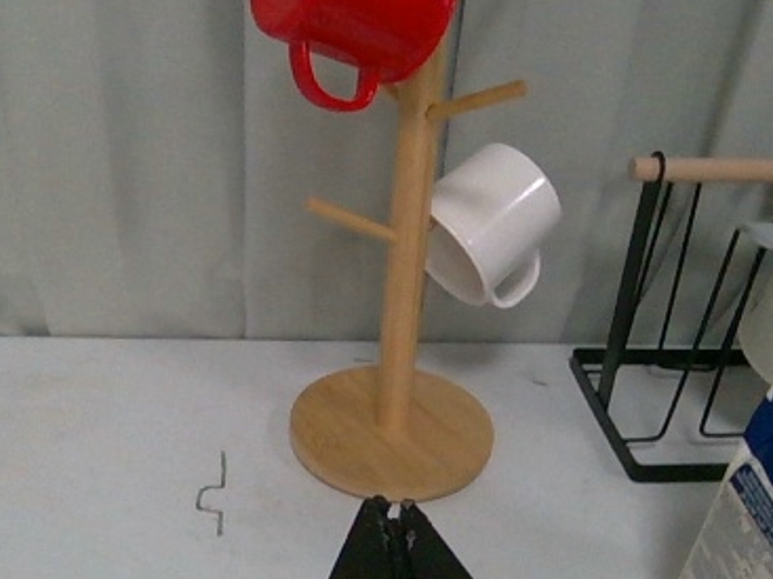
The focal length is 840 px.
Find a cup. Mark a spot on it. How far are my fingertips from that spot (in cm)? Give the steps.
Where the fingertips would meet: pixel (371, 506), depth ~ 10.2 cm
Cup: pixel (496, 205), depth ~ 45.2 cm
Ahead = object depth - fingertip depth = 45.2 - 10.2 = 35.0 cm
Right of the fingertips ~ 9.8 cm
Down from the fingertips ~ -8.8 cm
Distance = sqrt(ahead**2 + right**2 + down**2) = sqrt(35.0**2 + 9.8**2 + (-8.8)**2) = 37.4 cm
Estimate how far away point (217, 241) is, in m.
0.555
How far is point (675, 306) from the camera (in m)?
0.579
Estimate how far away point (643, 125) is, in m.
0.517
